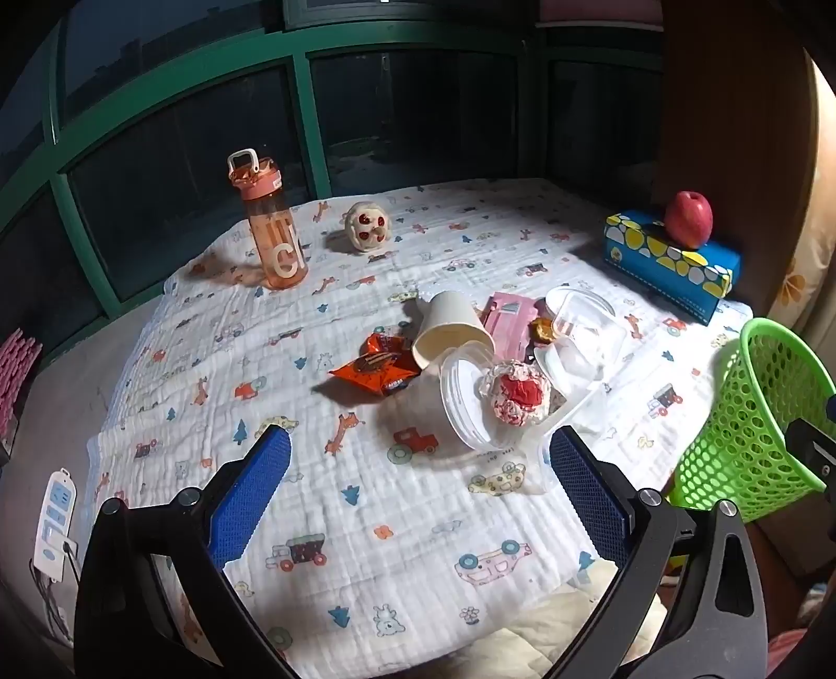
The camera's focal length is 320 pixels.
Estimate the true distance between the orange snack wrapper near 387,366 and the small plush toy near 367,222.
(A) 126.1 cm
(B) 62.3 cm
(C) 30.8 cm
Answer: C
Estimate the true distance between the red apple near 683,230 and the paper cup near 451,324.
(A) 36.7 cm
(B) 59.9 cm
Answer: A
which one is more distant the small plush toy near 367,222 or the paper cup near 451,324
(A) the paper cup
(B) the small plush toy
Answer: B
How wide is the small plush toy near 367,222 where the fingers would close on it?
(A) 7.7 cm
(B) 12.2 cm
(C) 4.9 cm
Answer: A
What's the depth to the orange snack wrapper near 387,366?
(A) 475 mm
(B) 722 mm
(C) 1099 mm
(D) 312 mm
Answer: D
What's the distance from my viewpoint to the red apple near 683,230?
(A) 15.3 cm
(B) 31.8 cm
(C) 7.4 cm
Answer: B
